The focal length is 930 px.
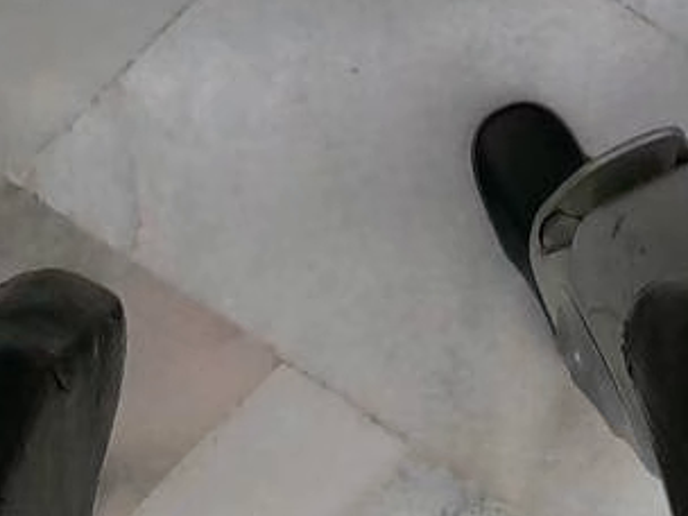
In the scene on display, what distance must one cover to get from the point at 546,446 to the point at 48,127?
0.414 m

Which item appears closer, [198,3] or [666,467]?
[666,467]

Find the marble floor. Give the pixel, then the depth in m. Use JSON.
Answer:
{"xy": [331, 59], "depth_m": 0.609}

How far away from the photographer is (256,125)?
2.036ft

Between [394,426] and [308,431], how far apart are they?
62 millimetres

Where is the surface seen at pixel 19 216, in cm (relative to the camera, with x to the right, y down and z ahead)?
(-23.2, -3.0, 64.9)

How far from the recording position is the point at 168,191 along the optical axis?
63.4cm

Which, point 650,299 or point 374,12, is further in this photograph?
point 374,12

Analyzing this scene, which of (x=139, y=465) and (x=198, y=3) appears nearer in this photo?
(x=198, y=3)

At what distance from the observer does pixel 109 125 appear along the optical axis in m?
0.630

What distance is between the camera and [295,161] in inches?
24.52

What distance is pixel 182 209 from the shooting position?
0.636 metres

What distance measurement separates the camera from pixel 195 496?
67.8 centimetres

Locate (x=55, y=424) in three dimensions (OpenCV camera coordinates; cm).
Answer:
(-2.3, 1.3, 7.3)

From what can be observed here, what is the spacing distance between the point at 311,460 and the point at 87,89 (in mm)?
307

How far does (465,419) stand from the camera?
2.115 ft

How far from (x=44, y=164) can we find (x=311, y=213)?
193mm

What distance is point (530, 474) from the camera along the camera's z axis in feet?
2.124
